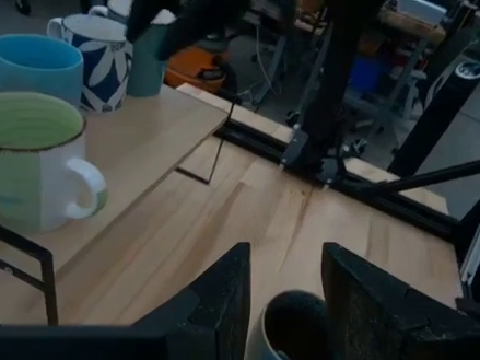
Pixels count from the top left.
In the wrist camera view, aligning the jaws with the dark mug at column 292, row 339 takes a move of 30 mm to the right and 258 mm down.
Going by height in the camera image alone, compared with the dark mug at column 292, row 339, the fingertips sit higher.
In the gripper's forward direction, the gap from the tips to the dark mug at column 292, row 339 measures 258 mm.
